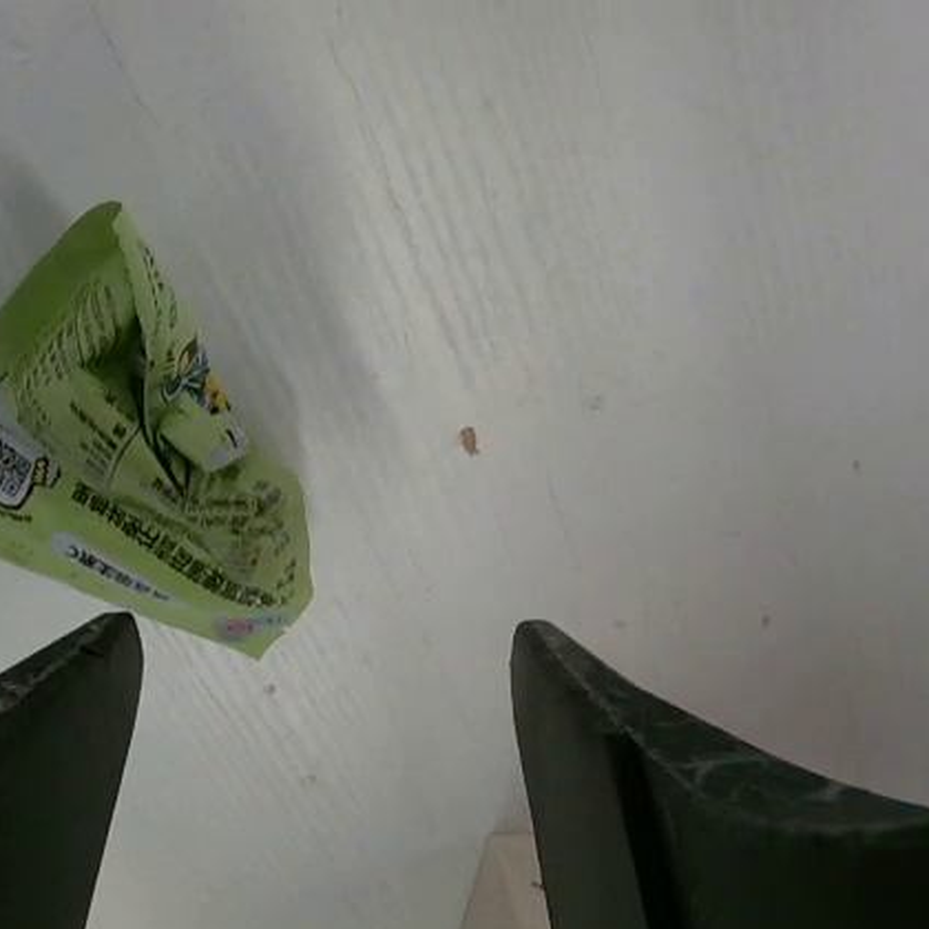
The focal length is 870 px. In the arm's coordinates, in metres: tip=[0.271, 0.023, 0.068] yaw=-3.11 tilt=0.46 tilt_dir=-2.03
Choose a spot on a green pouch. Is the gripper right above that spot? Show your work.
Green pouch: at (76, 447)
Going straight down, the gripper lands at: (297, 563)
Error right in the picture ≈ -0.038 m
Error up in the picture ≈ 0.029 m
Picture right, in the arm's axes = (cos(yaw), sin(yaw)) = (cos(-3.11), sin(-3.11)) = (-1.000, -0.032)
Picture up, in the arm's axes = (-sin(yaw), cos(yaw)) = (0.032, -1.000)
Move = error right × picture right + error up × picture up = -0.038 × (-1.000, -0.032) + 0.029 × (0.032, -1.000) = (0.039, -0.028) m
Target = tip + move = (0.271, 0.023) + (0.039, -0.028) = (0.310, -0.005) m
Distance to move = √(0.039² + (-0.028)²) = 0.048 m
Lined up (within 0.02 m)? 0.048 ≥ 0.02, so no
